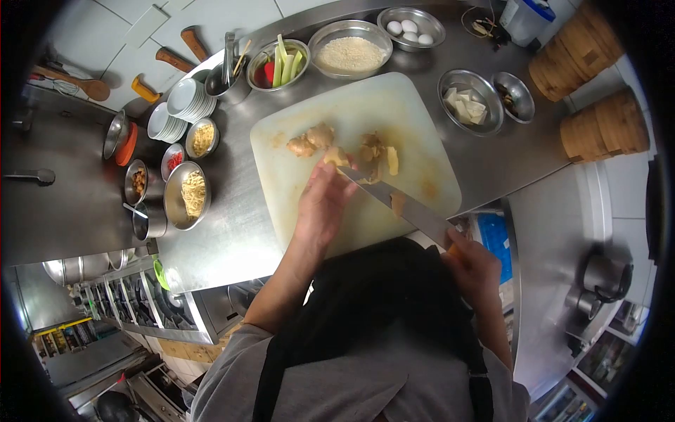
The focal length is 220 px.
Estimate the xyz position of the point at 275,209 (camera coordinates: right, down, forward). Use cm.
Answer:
(-12.2, 0.0, 44.9)

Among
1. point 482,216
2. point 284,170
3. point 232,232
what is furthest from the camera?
point 482,216

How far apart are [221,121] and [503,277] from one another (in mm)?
1124

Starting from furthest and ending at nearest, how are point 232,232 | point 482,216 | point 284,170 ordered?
point 482,216
point 232,232
point 284,170

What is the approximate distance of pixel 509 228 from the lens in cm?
41.5

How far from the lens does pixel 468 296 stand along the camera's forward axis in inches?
10.58

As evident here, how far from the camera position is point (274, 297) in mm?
340

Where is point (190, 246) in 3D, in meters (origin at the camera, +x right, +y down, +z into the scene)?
(-0.412, 0.106, 0.520)

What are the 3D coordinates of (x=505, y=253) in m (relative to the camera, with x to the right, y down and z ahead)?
(0.658, 0.167, 0.619)

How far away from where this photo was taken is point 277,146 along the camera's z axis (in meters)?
0.450

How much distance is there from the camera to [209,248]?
50.6cm

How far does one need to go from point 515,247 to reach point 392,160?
0.402 meters

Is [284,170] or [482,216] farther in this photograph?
[482,216]

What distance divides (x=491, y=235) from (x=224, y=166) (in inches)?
34.47

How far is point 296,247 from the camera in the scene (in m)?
0.343

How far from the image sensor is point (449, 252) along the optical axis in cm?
31.0

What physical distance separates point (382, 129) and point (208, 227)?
0.490 metres

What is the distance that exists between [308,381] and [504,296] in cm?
89.4

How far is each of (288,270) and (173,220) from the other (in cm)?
38.7

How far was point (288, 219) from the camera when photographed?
446 millimetres

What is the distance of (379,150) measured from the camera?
41.1 centimetres

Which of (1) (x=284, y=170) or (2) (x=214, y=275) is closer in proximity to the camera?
(1) (x=284, y=170)

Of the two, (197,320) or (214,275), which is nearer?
(214,275)
